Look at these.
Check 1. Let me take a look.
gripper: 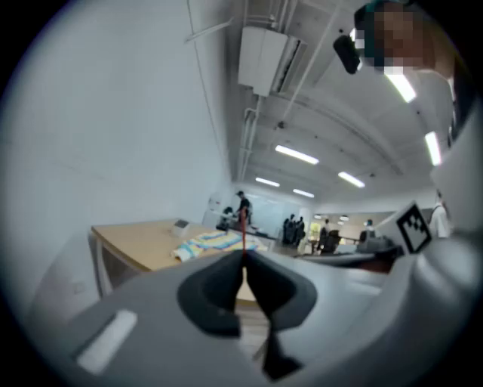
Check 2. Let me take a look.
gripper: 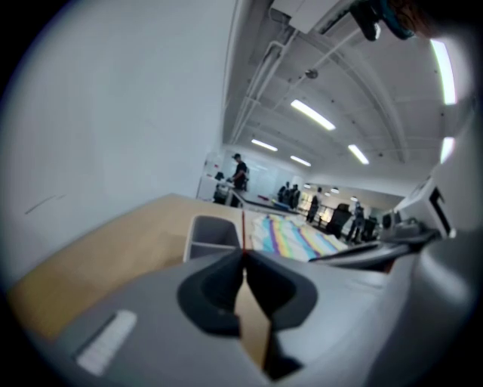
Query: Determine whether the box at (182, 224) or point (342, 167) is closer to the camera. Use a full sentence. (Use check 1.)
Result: In the comparison between the box at (182, 224) and point (342, 167), the closer to the camera is the box at (182, 224).
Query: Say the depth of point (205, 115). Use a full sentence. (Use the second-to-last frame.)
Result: Seen from the camera, point (205, 115) lies at a depth of 1.20 m.
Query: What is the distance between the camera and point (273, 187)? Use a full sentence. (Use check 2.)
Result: From the lens, point (273, 187) is about 4.89 m away.
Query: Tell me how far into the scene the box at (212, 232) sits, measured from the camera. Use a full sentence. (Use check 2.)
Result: The range from the camera to the box at (212, 232) is 0.24 m.
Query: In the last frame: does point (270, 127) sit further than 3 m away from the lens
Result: Yes.
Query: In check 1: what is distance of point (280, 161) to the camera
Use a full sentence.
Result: Seen from the camera, point (280, 161) lies at a depth of 4.43 m.
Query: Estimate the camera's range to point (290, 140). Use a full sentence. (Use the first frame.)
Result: Looking through the camera, point (290, 140) is about 3.12 m away.
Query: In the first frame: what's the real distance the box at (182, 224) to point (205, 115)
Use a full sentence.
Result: The straight-line distance between the box at (182, 224) and point (205, 115) is 1.25 m.
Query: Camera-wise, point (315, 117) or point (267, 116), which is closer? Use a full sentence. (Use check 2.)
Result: In the depth comparison of point (315, 117) and point (267, 116), the closer one is point (315, 117).
